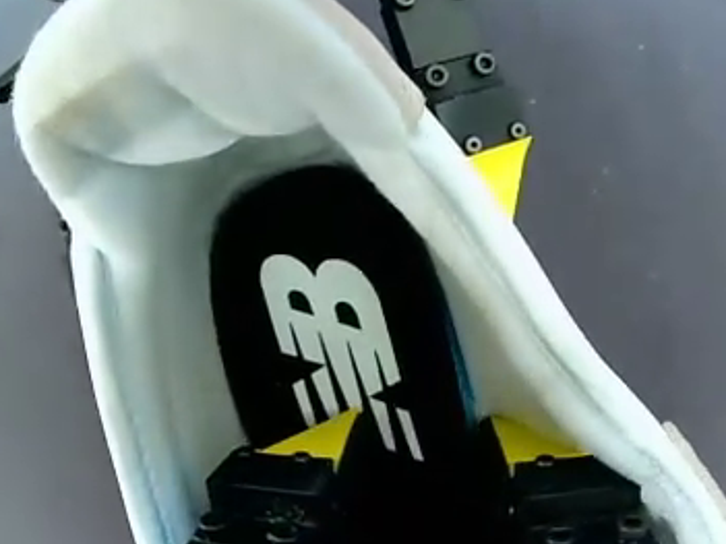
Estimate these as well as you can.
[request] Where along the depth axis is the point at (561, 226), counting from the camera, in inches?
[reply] The point at (561, 226) sits about 5.6 in away.
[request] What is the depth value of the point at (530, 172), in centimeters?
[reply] Roughly 14.7 cm.
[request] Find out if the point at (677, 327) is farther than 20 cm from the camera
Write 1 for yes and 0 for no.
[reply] 0
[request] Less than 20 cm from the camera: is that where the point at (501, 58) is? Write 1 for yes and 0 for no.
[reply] 1
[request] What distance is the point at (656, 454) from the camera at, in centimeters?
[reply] Close to 6.5 cm.
